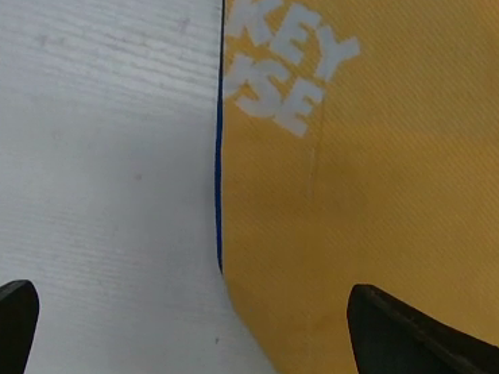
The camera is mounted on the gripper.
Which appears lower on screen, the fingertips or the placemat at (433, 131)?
The fingertips.
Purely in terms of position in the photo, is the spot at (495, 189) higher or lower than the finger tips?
Higher.
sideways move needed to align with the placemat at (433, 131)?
Right: 11cm.
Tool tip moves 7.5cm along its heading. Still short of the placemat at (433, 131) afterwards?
Yep.
